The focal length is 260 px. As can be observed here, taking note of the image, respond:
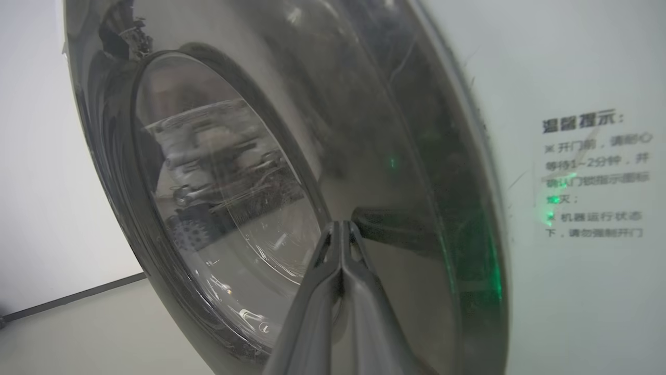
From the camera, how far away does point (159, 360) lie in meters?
0.772
